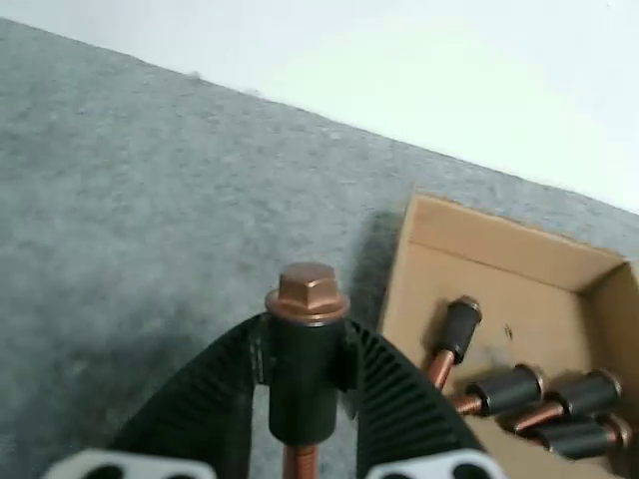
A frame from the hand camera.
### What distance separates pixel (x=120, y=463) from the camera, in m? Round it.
~0.07 m

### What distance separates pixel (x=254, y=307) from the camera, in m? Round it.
~0.26 m

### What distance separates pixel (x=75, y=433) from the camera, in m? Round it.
~0.19 m

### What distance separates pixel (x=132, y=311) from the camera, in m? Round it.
~0.24 m

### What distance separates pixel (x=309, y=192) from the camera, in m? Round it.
~0.35 m

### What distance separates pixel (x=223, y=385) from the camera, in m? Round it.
~0.09 m

